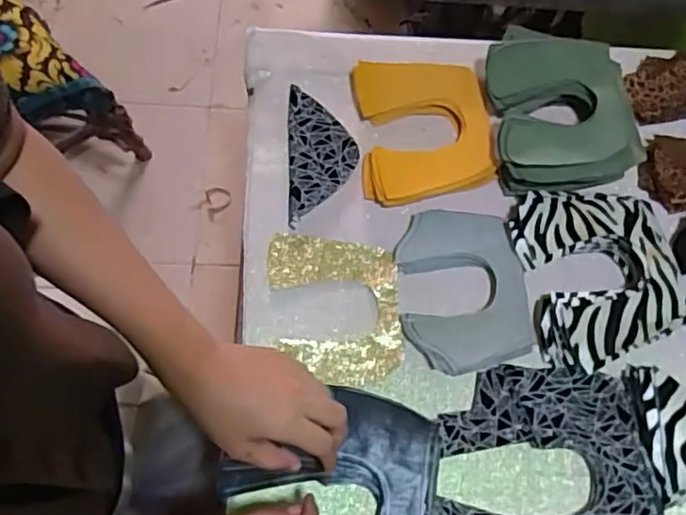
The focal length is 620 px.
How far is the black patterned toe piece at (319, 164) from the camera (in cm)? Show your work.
Edges: (292, 85), (294, 227)
True size ≈ 14.7 cm
Size in pixels = √((294 − 292)² + (227 − 85)²) = 142 px
Depth = focal length × true size / size in pixels = 620 × 14.7 / 142 = 64.2 cm
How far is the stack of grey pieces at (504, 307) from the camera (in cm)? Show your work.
Edges: (460, 212), (460, 375)
True size ≈ 15.5 cm
Size in pixels = 375 − 212 = 163 px
Depth = focal length × true size / size in pixels = 620 × 15.5 / 163 = 59.0 cm
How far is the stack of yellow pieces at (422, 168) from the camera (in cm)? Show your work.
Edges: (359, 114), (489, 115)
True size ≈ 13.6 cm
Size in pixels = √((489 − 359)² + (115 − 114)²) = 130 px
Depth = focal length × true size / size in pixels = 620 × 13.6 / 130 = 64.9 cm
